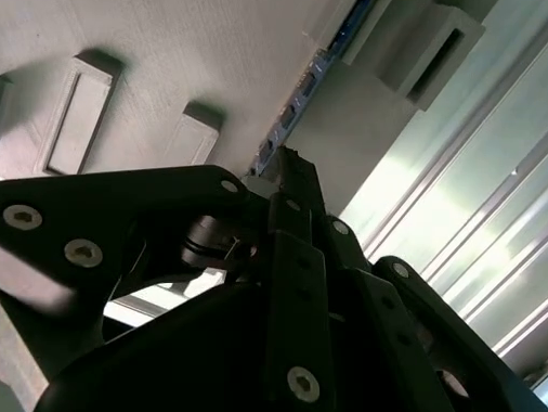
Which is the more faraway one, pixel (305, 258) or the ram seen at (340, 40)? the ram seen at (340, 40)
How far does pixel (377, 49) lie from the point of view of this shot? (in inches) around 7.0 in
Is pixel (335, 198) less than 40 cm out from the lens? yes
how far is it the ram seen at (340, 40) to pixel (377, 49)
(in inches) around 1.3 in
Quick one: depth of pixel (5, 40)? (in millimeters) around 167 mm
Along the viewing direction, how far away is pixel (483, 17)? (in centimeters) around 17.5 cm
